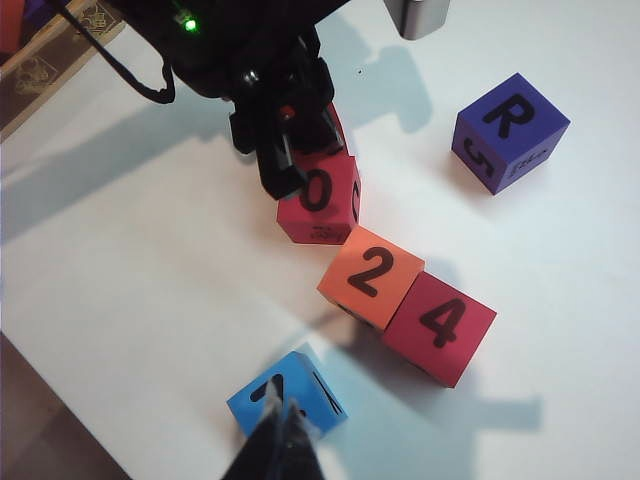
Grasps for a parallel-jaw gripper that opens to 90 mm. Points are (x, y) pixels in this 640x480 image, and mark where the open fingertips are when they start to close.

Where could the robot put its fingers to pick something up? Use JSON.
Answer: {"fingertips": [[465, 99], [558, 177]]}

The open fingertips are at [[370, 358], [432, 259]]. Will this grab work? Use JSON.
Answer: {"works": true}

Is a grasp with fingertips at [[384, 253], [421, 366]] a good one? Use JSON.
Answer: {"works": false, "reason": "too_narrow"}

